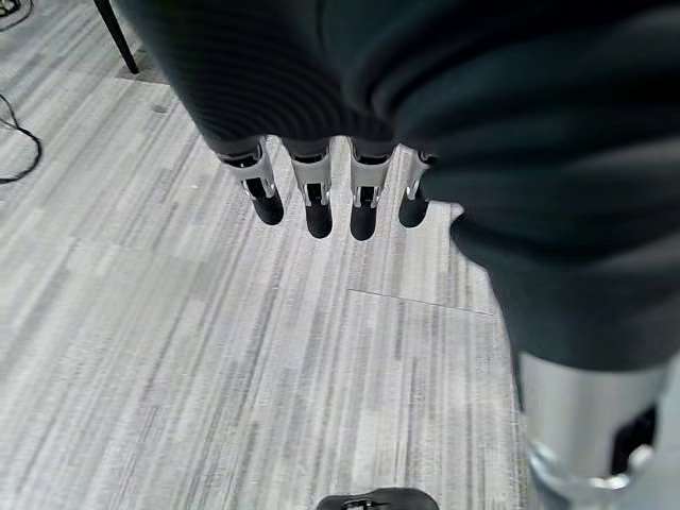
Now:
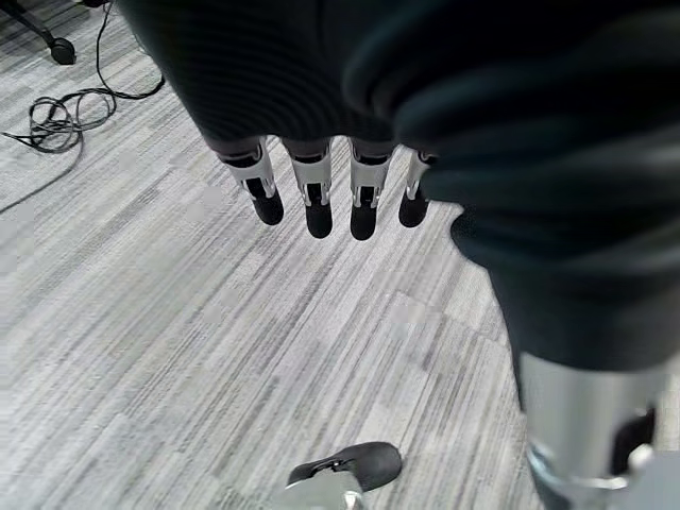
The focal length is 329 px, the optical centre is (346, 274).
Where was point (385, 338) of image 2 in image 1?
[351, 342]
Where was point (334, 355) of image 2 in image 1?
[306, 378]
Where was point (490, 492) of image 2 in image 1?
[495, 454]
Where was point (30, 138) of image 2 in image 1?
out of view
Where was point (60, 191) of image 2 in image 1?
out of view
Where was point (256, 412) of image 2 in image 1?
[244, 466]
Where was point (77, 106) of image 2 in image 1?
out of view
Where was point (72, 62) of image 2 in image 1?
out of view
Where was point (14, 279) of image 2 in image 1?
out of view
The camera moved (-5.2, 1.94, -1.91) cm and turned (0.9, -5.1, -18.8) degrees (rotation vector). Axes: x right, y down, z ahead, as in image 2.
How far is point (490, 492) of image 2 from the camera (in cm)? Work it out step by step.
Match in image 1: (495, 454)
Lens distortion: small
With the camera's turn undone = (495, 454) rotated by (-0.9, 5.1, 18.8) degrees = (462, 513)
Disparity in x = 462 − 490 = -28 px
Pixels from centre = 462 − 346 = 116 px
Depth = (focal length × move right − pixels from centre × move ahead) ÷ disparity = (329 × (-5.2) − 116 × (-1.91)) ÷ (-28) = (-1710.8 − (-221.56)) ÷ (-28) = -1489.24 ÷ (-28) = 53.2 cm
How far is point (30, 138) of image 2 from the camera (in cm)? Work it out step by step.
Match in image 1: out of view, so can't triangulate
Estimated depth ≈ 70.8 cm
